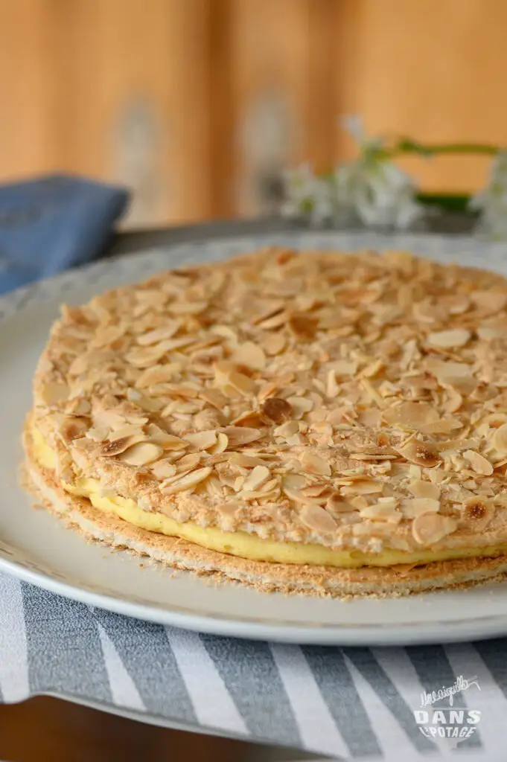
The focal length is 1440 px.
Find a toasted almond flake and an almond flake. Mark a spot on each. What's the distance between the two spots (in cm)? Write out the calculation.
Toasted almond flake: at (410, 414), depth ~ 49.7 cm
Almond flake: at (186, 481), depth ~ 46.2 cm
Difference across the image ~ 7.8 cm
Depth difference = 49.7 - 46.2 = 3.5 cm
Straight-line distance = sqrt(difference across the image**2 + depth difference**2) = sqrt(7.8**2 + 3.5**2) = 8.5 cm
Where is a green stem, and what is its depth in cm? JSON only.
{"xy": [437, 149], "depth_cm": 75.9}
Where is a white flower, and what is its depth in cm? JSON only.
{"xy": [354, 188], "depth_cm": 78.3}
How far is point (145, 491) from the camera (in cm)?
46.3
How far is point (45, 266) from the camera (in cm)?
72.5
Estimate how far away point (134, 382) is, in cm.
52.8
